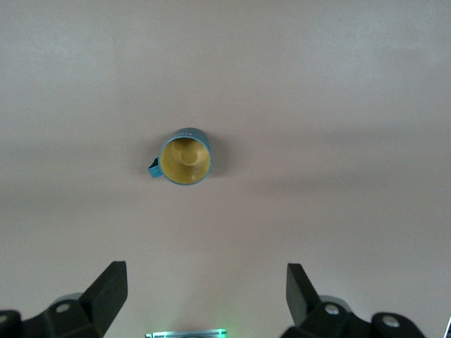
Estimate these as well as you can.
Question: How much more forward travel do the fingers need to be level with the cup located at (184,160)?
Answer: 365 mm

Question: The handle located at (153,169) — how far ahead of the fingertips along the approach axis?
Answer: 291 mm

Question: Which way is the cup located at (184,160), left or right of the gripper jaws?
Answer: left

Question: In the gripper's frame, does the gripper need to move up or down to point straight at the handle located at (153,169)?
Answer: up

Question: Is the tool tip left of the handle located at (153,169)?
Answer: no

